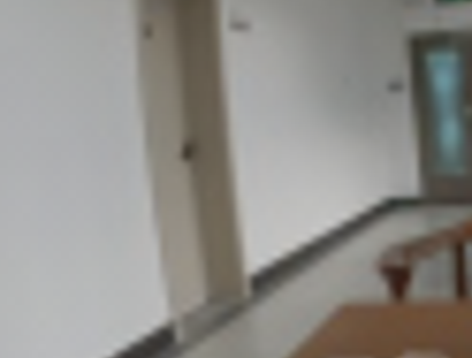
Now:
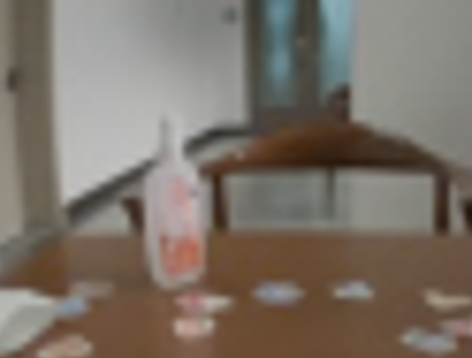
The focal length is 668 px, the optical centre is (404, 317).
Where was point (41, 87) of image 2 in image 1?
[219, 158]
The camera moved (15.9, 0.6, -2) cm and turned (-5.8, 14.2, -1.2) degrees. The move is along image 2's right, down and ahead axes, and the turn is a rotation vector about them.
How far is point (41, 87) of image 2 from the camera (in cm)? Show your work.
Match in image 1: (219, 158)
Lens distortion: too large to triangulate
Depth by eye ≈ 316.0 cm
